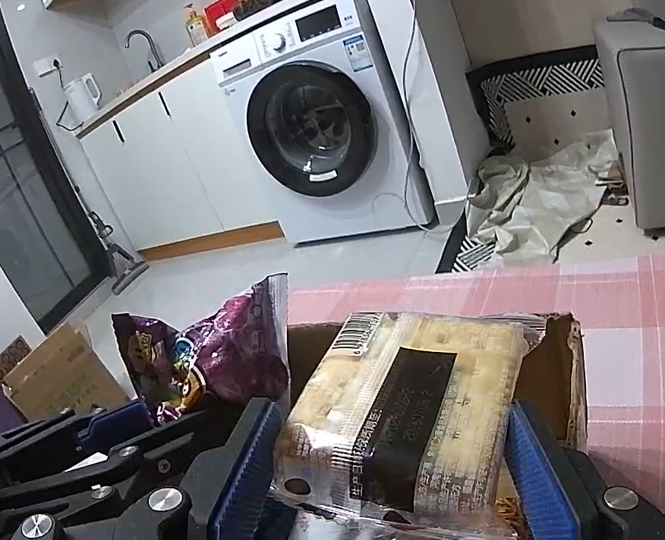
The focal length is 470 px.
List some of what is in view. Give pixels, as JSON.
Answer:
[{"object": "box", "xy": [568, 362]}]

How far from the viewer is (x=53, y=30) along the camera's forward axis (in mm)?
2565

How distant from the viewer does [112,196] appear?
117.14 inches

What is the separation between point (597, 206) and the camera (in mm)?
1590

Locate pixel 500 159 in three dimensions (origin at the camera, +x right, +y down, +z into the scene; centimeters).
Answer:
(85.9, -58.3, 226.3)

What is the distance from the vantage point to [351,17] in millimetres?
1681

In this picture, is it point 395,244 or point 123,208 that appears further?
point 123,208

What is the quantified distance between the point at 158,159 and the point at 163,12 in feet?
3.522

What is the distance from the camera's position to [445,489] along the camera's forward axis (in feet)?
0.319

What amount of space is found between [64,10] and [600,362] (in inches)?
147.83

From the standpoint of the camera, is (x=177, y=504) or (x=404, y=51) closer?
(x=177, y=504)

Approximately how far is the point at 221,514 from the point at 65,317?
3.207 m

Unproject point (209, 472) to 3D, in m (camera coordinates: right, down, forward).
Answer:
(-0.025, 0.039, 0.084)

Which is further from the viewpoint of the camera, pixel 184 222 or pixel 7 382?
pixel 184 222

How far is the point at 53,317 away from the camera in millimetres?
2685

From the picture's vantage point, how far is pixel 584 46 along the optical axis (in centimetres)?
195.1

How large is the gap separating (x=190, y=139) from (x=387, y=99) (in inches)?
46.65

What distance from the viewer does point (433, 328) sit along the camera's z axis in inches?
5.77
